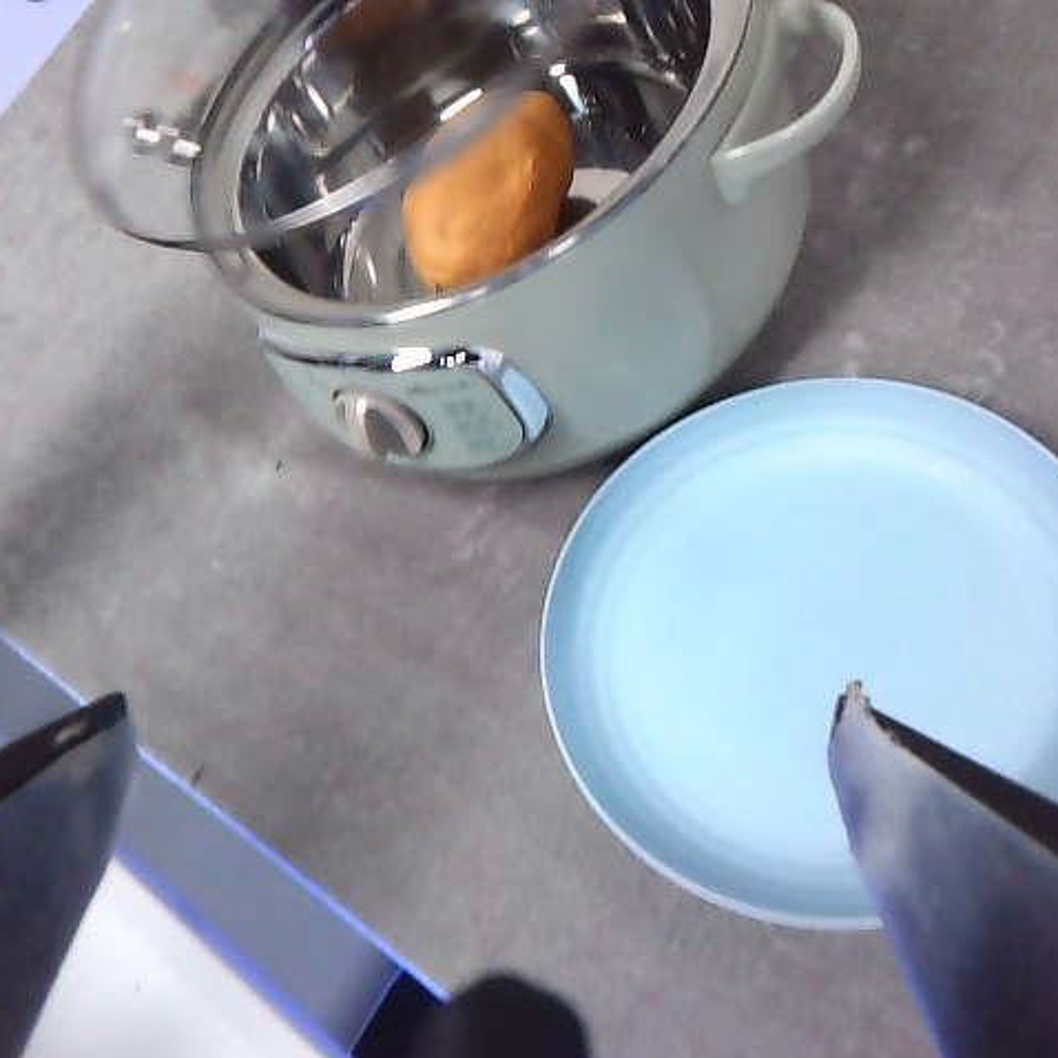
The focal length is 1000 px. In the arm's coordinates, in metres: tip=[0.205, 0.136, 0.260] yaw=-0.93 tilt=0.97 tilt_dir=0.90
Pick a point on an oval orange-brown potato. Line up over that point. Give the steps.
Oval orange-brown potato: pixel (488, 187)
Going straight down, the gripper lands at: (743, 976)
Error right in the picture ≈ -0.049 m
Error up in the picture ≈ 0.280 m
Picture right, in the arm's axes = (cos(yaw), sin(yaw)) = (cos(-0.93), sin(-0.93)) = (0.598, -0.802)
Picture up, in the arm's axes = (-sin(yaw), cos(yaw)) = (0.802, 0.598)
Move = error right × picture right + error up × picture up = -0.049 × (0.598, -0.802) + 0.280 × (0.802, 0.598) = (0.195, 0.207) m
Goal = tip + move = (0.205, 0.136) + (0.195, 0.207) = (0.400, 0.343) m
Length of the move = √(0.195² + 0.207²) = 0.284 m
Lined up already (within 0.02 m)? 0.284 ≥ 0.02, so no
